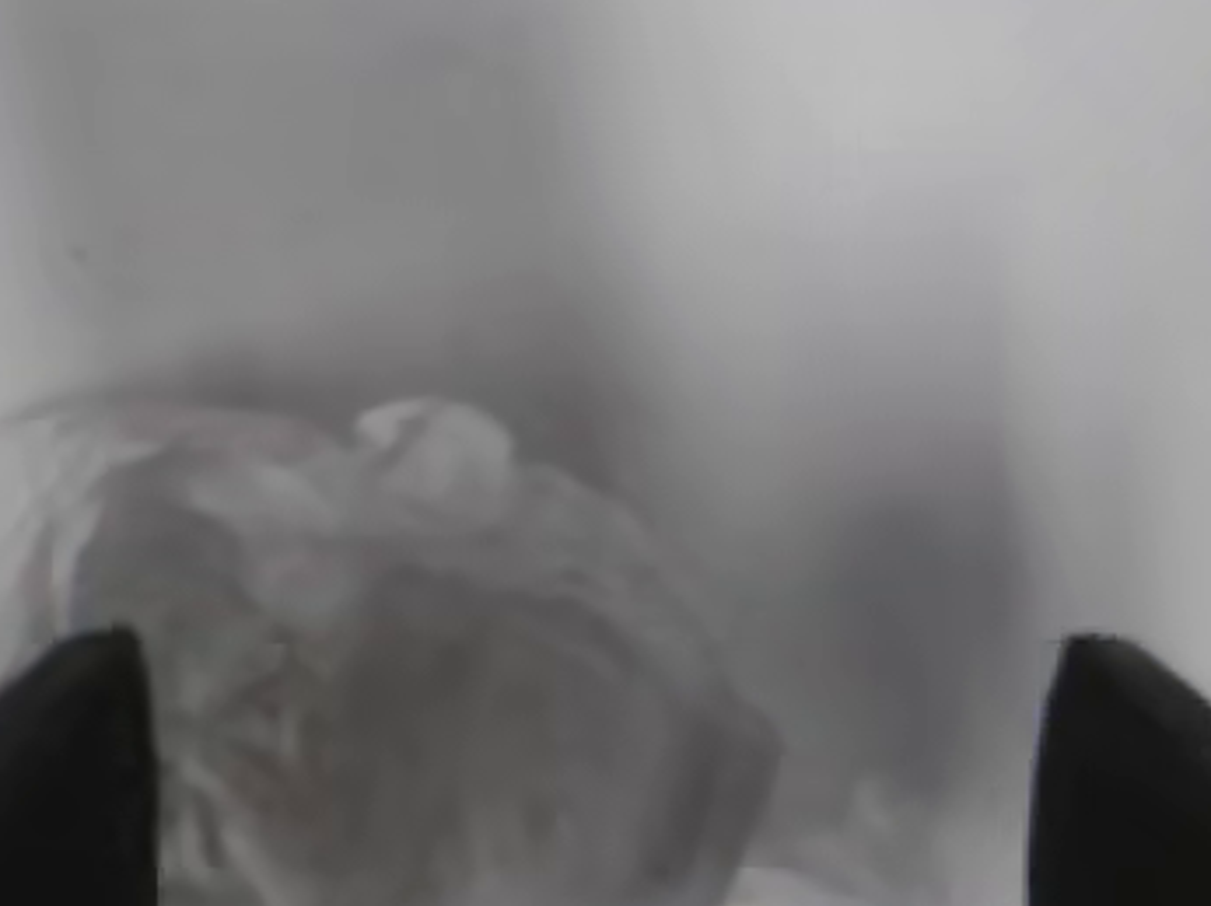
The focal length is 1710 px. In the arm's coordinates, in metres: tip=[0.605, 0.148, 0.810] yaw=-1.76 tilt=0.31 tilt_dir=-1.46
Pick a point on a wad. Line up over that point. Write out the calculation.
Wad: pixel (386, 718)
Going straight down, the gripper lands at: (490, 597)
Offset right in the picture ≈ -0.009 m
Offset up in the picture ≈ -0.010 m
Picture right, in the arm's axes = (cos(yaw), sin(yaw)) = (cos(-1.76), sin(-1.76)) = (-0.188, -0.982)
Picture up, in the arm's axes = (-sin(yaw), cos(yaw)) = (0.982, -0.188)
Move = offset right × picture right + offset up × picture up = -0.009 × (-0.188, -0.982) + (-0.010) × (0.982, -0.188) = (-0.008, 0.011) m
Target = tip + move = (0.605, 0.148) + (-0.008, 0.011) = (0.597, 0.159) m
Distance to move = √((-0.008)² + 0.011²) = 0.014 m
Lined up before moving (within 0.02 m)? 0.014 < 0.02, so yes
